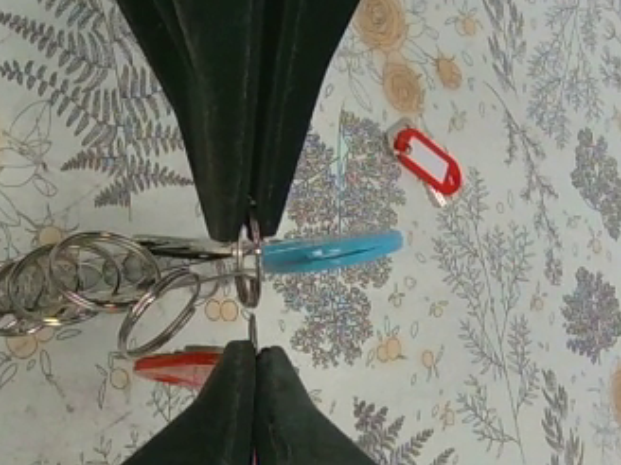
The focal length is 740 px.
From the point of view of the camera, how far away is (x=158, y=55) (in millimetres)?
155

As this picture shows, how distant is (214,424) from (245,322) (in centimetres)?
23.0

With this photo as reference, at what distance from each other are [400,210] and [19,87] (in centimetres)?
19.8

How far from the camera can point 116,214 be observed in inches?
11.94

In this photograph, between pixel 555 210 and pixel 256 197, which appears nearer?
pixel 256 197

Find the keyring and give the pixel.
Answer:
(320, 254)

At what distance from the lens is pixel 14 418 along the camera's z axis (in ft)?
0.872

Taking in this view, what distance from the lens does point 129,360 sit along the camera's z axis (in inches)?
11.58

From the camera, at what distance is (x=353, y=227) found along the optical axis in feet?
1.221

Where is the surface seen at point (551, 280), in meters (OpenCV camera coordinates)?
(0.145, 0.030, 0.457)

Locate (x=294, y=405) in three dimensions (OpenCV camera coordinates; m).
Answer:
(-0.002, 0.025, 0.107)

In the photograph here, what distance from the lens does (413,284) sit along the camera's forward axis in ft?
1.285

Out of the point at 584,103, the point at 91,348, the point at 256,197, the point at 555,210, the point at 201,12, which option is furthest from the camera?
the point at 584,103

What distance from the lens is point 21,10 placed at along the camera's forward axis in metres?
0.294

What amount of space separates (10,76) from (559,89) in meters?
0.345

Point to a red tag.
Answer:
[178,365]

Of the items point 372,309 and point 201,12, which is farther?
point 372,309

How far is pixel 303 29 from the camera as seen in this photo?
0.396ft

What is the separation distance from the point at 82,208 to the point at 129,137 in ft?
0.126
